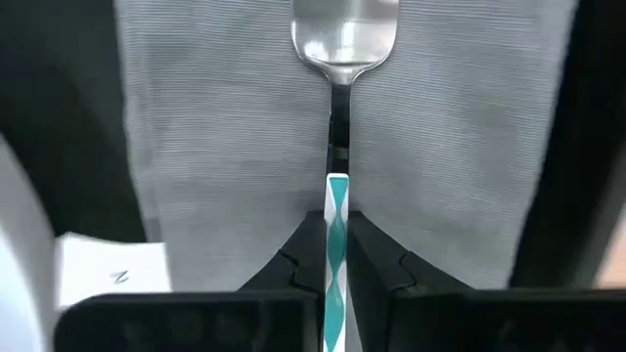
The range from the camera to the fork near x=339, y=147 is 9.7 cm.
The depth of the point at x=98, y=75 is 10.0 cm.
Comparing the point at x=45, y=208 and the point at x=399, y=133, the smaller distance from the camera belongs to the point at x=399, y=133.
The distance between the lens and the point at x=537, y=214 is 9.6 cm.
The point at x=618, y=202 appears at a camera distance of 8.7 cm.
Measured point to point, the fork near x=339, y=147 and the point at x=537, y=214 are 6.4 cm apart.
